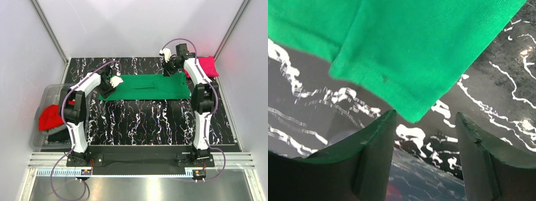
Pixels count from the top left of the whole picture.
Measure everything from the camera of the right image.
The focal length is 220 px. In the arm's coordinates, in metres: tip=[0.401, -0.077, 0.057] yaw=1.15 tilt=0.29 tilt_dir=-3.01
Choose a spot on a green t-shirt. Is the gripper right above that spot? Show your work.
Green t-shirt: at (417, 26)
Where the gripper would land: (434, 84)
Gap right in the image ~ -0.014 m
Gap up in the image ~ 0.048 m
Image right, in the arm's axes = (cos(yaw), sin(yaw)) = (cos(1.15), sin(1.15)) = (0.408, 0.913)
Image up, in the arm's axes = (-sin(yaw), cos(yaw)) = (-0.913, 0.408)
Move = gap right * image right + gap up * image up = -0.014 * (0.408, 0.913) + 0.048 * (-0.913, 0.408) = (-0.050, 0.007) m
Goal = tip + move = (0.401, -0.077) + (-0.050, 0.007) = (0.351, -0.070) m
Length of the move = sqrt((-0.050)**2 + 0.007**2) = 0.050 m
Lined up (within 0.02 m)? 0.050 >= 0.02, so no
